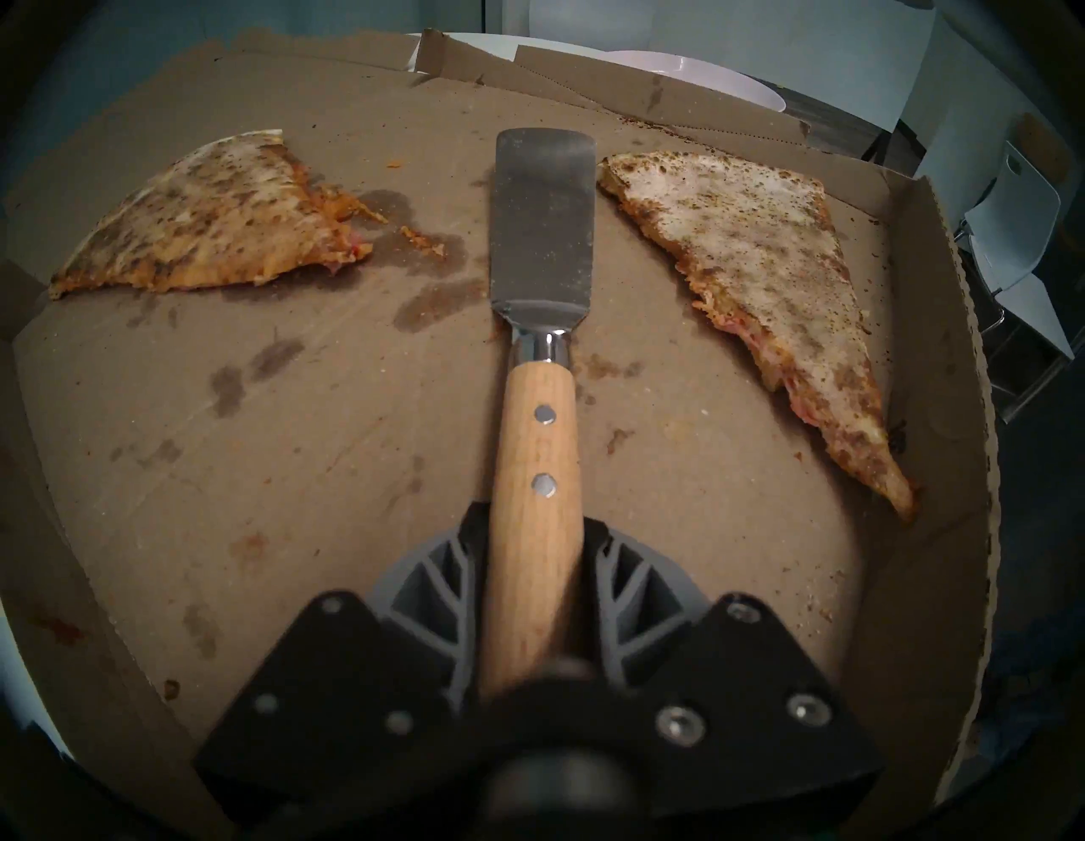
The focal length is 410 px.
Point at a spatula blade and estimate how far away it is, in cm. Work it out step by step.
Pixel: (541, 235)
Opposite edges: (490, 225), (593, 230)
Size in pixels = sqrt((593 - 490)**2 + (230 - 225)**2) = 103 px
Real size ~ 4.2 cm
Depth = focal length * real size / size in pixels = 410 * 4.2 / 103 = 16.7 cm
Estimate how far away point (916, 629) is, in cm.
7.9
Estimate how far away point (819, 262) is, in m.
0.171
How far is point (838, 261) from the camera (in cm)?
17.5
